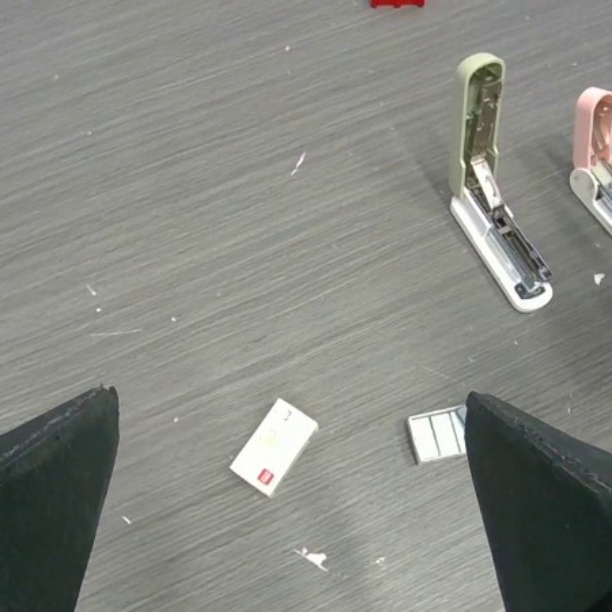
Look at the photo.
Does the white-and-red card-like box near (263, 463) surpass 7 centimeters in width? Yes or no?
no
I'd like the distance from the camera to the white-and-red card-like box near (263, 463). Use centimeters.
Estimated at 36.5 centimeters.
